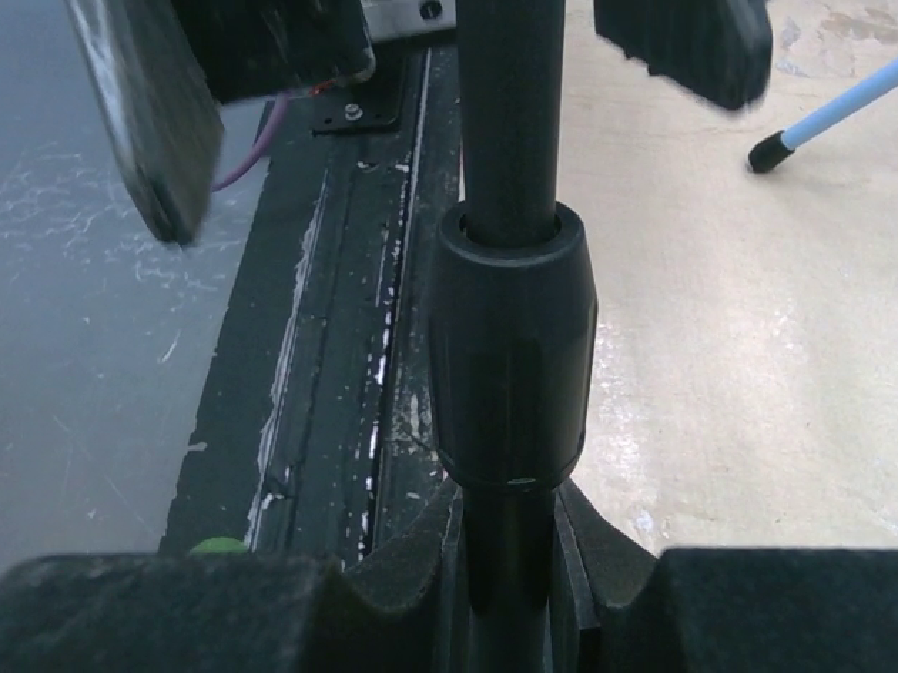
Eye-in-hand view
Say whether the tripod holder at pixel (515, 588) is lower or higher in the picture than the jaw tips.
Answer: lower
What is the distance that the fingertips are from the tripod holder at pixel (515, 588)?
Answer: 3.9cm
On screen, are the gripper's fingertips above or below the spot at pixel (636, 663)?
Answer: above
